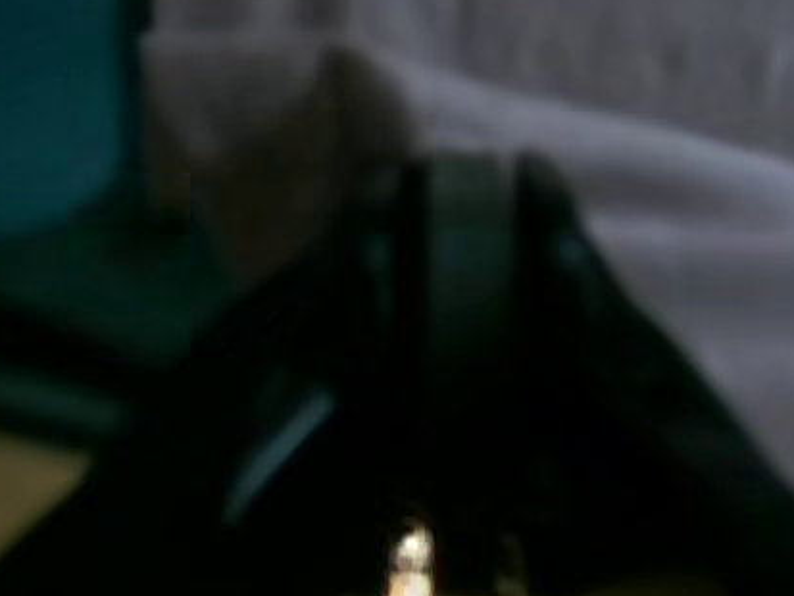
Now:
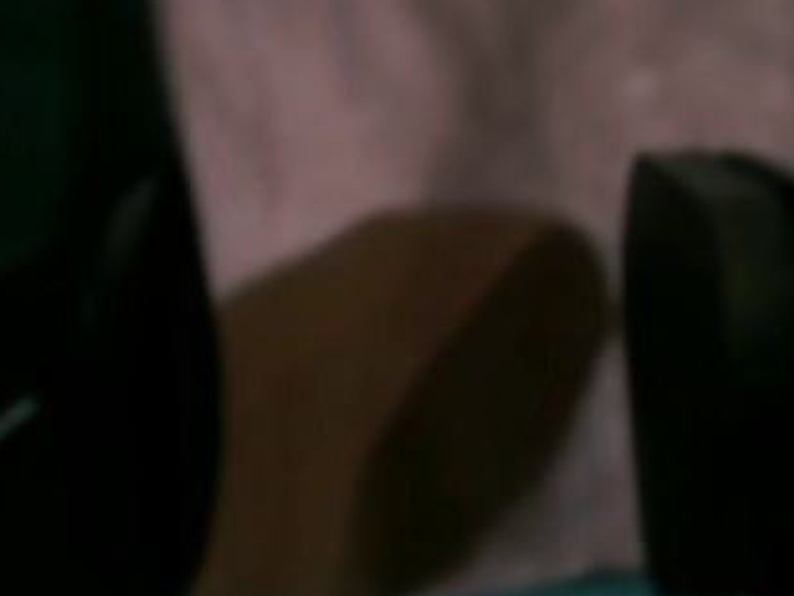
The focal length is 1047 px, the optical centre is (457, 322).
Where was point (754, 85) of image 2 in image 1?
out of view
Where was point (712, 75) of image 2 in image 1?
out of view
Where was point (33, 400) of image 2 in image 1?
on the gripper
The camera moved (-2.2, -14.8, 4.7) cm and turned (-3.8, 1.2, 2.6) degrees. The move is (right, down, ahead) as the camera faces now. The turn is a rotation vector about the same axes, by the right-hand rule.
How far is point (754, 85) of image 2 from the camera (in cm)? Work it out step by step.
Same point in image 1: out of view, so can't triangulate
Depth by eye: about 11.7 cm
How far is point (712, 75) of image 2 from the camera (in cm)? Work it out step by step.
Same point in image 1: out of view, so can't triangulate
Depth by eye: about 11.5 cm
